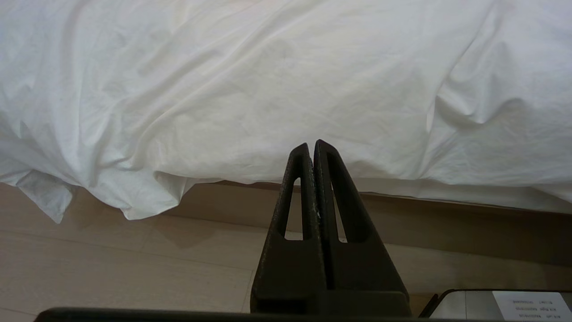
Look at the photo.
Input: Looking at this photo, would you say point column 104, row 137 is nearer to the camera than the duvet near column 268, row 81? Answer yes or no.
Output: No.
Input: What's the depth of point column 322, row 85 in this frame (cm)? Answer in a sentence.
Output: From the viewpoint of this photo, point column 322, row 85 is 34.5 cm away.
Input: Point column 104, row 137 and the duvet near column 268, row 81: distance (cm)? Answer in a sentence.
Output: The vector from point column 104, row 137 to the duvet near column 268, row 81 has a length of 26.9 cm.
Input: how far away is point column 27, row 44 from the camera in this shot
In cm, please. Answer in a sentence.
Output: The camera is separated from point column 27, row 44 by 44.4 cm.
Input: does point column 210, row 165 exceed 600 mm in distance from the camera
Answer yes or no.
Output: No.
